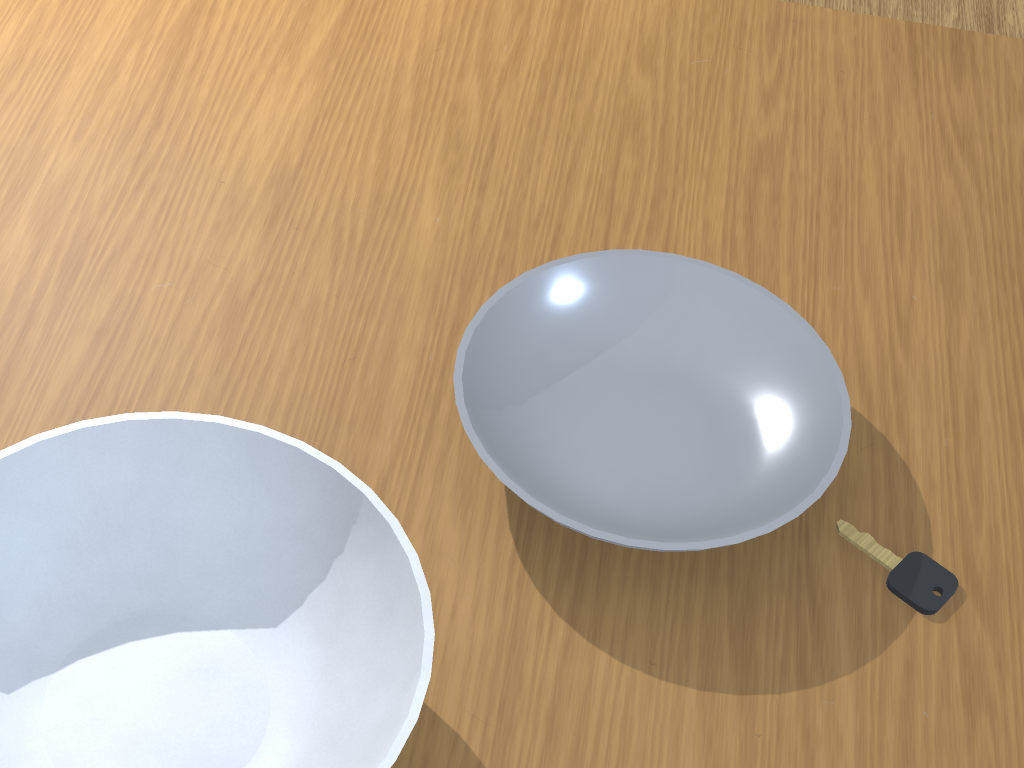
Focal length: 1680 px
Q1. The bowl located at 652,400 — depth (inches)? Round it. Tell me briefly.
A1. Maybe 24 inches.

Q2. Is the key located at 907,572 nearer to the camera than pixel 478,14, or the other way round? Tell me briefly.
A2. The key located at 907,572 sits closer.

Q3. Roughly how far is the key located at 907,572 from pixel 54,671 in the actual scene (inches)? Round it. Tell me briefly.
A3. 11 inches

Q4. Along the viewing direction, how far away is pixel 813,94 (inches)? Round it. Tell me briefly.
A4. Maybe 30 inches.

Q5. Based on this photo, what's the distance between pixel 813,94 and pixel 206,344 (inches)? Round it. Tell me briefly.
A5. About 12 inches, straight-line.

